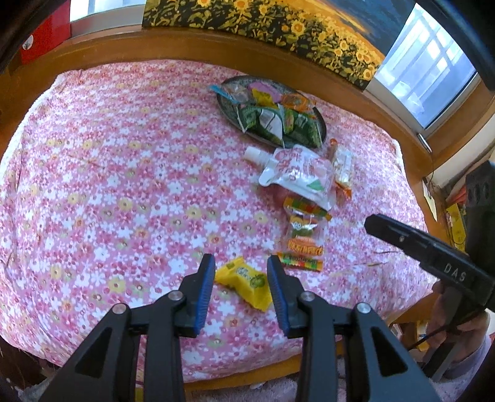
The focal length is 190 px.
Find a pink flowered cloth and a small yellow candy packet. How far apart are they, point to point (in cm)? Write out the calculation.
Pink flowered cloth: pixel (123, 186), depth ~ 14.5 cm
Small yellow candy packet: pixel (247, 280), depth ~ 12.1 cm
Gap in the image plane ~ 12.8 cm
Depth gap = 14.5 - 12.1 = 2.4 cm
Straight-line distance = sqrt(gap in the image plane**2 + depth gap**2) = sqrt(12.8**2 + 2.4**2) = 13.0 cm
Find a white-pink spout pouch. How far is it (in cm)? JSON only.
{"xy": [296, 173], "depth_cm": 16.6}
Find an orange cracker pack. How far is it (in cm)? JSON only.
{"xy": [341, 164], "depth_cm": 22.4}
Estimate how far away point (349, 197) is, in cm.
21.1
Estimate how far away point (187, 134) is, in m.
0.19
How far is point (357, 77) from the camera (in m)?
0.29
